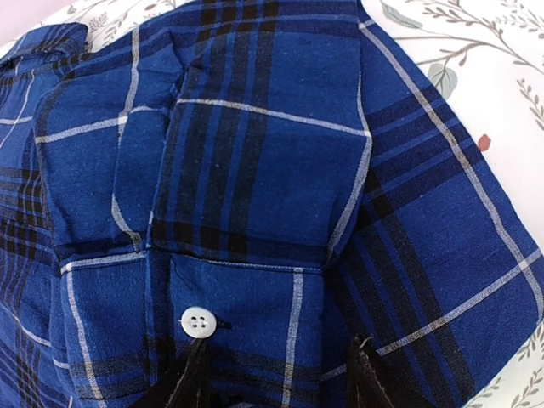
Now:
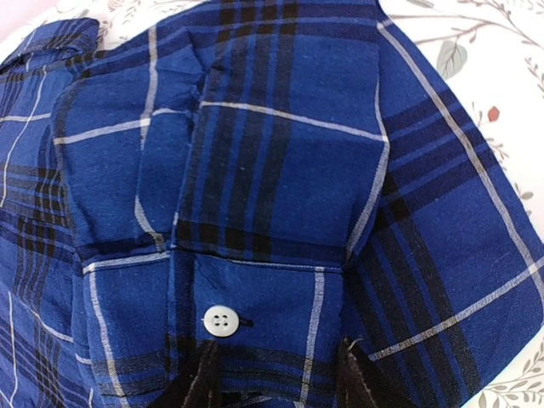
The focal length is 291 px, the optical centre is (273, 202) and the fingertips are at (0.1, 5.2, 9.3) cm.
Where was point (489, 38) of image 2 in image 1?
[480, 60]
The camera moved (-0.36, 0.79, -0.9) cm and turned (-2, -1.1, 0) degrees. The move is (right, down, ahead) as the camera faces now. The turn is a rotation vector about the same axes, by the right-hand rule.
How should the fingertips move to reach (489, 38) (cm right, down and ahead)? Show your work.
Match in image 1: (480, 60)
Lens distortion: too large to triangulate
Depth by eye: about 10.2 cm
Right of the camera: about 10.9 cm
Down from the camera: about -8.3 cm
Offset = (right, down, depth) - fingertips = (10.9, -8.3, 10.2) - (0.1, 5.2, 9.3) = (10.8, -13.5, 0.9) cm
Between the fingers? no
